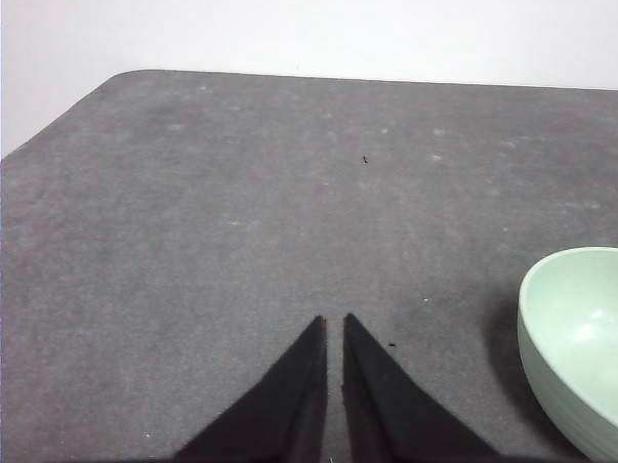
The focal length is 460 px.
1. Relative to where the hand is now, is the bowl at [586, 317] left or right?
right
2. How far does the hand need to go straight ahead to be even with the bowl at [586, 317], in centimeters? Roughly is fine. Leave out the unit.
13
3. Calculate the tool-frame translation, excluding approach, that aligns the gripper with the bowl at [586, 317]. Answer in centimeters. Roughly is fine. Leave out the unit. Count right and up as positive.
[15, -8]
